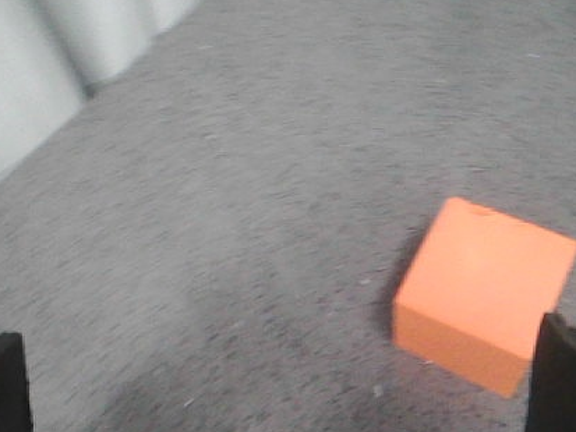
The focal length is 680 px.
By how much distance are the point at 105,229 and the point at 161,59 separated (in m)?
0.137

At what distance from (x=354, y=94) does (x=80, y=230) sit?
19.2 cm

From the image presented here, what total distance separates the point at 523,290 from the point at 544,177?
0.387 ft

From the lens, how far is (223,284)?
1.254 feet

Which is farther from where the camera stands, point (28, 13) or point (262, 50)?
point (262, 50)

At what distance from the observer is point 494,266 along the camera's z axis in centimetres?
30.2

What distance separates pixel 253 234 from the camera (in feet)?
1.299

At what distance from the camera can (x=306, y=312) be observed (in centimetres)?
36.7

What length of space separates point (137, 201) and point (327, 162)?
0.390 feet

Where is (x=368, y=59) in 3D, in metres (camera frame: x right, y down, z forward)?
(0.053, -0.104, 0.454)

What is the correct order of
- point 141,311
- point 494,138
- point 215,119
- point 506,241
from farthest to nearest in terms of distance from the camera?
point 215,119
point 494,138
point 141,311
point 506,241

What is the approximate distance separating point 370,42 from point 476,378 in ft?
0.778

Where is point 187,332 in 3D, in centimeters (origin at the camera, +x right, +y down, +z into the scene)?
(-5.5, 6.3, 37.0)

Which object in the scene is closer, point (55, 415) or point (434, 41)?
point (55, 415)

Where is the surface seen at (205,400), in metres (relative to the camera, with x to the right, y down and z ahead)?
(-0.042, 0.094, 0.349)

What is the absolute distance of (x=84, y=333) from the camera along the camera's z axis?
0.377 meters

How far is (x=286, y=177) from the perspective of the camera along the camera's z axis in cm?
41.4

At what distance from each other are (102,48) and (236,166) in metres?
0.128

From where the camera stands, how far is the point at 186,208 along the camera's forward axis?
1.350 ft

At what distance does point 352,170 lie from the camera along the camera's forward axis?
0.410 metres

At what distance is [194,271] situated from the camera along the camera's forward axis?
38.9 cm

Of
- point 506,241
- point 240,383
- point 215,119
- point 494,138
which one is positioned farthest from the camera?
point 215,119
